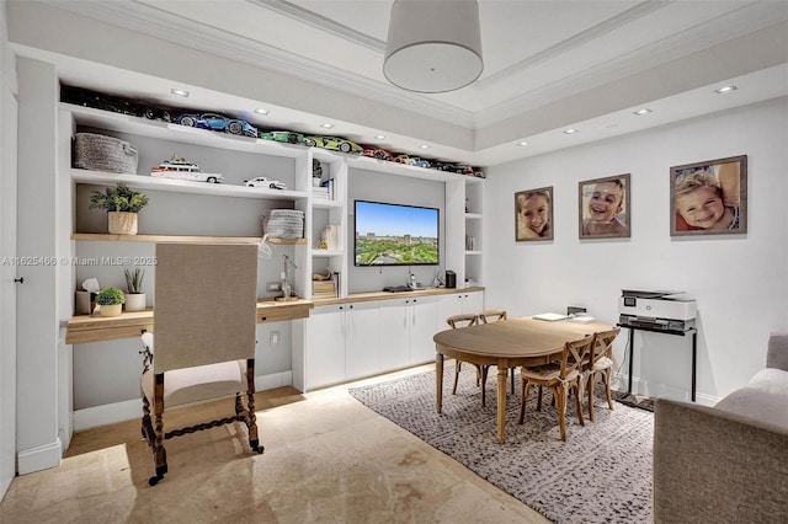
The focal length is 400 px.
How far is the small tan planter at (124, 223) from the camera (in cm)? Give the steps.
Endpoints: (107, 223), (138, 223)
Actual size ~ 22.3 cm
Apparent size = 138 - 107 = 31 px
Distance = focal length * actual size / apparent size = 400 * 22.3 / 31 = 287.7 cm
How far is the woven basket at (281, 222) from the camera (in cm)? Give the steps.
Endpoints: (263, 223), (304, 223)
Actual size ~ 37.6 cm
Apparent size = 304 - 263 = 41 px
Distance = focal length * actual size / apparent size = 400 * 37.6 / 41 = 366.8 cm
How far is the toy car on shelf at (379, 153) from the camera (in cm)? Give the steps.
Endpoints: (362, 149), (393, 156)
Actual size ~ 34.4 cm
Apparent size = sqrt((393 - 362)**2 + (156 - 149)**2) = 32 px
Distance = focal length * actual size / apparent size = 400 * 34.4 / 32 = 430.0 cm
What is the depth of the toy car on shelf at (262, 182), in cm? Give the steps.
Endpoints: (244, 181), (285, 185)
Actual size ~ 37.6 cm
Apparent size = sqrt((285 - 244)**2 + (185 - 181)**2) = 41 px
Distance = focal length * actual size / apparent size = 400 * 37.6 / 41 = 366.8 cm
